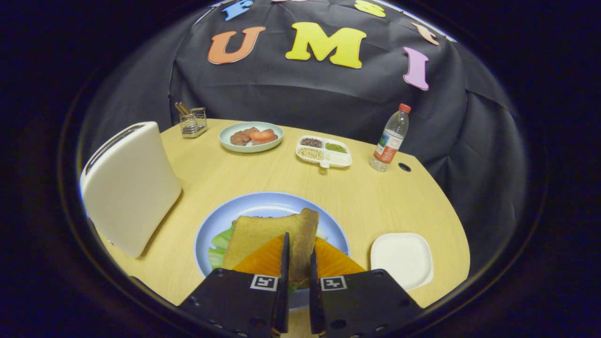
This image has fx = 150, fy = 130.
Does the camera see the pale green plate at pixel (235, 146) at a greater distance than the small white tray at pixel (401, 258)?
Yes
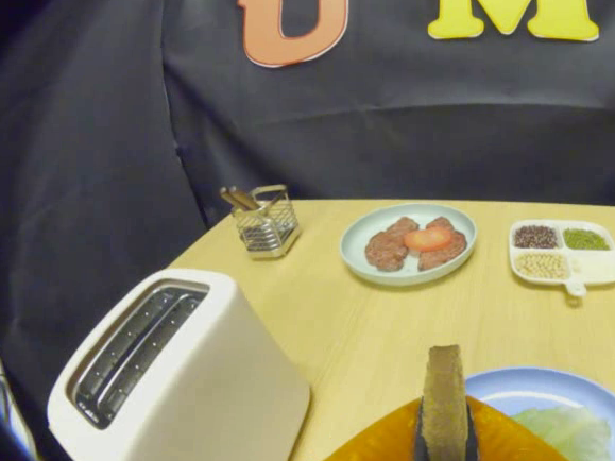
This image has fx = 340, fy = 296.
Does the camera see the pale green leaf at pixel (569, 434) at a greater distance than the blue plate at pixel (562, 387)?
No
